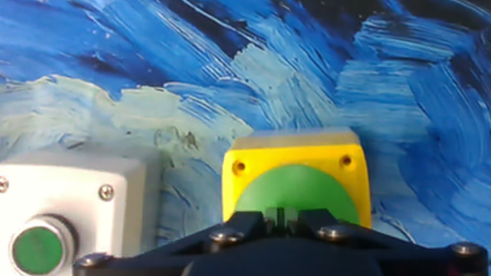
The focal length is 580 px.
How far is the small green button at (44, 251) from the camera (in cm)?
26.8
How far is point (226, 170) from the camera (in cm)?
29.1
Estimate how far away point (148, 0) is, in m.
0.356
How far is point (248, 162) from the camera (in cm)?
29.0
